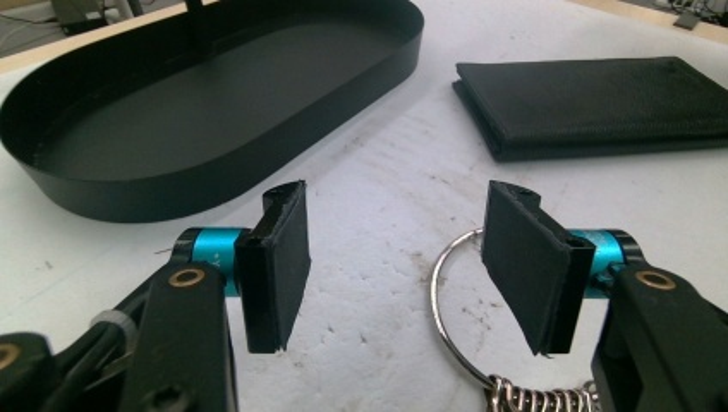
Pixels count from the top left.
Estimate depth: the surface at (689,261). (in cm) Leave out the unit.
18.4
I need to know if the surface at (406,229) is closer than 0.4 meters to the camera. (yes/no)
yes
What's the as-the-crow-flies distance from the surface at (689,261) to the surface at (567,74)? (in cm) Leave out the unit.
15.4
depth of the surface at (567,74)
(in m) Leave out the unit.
0.273
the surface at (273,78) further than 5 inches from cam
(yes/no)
yes
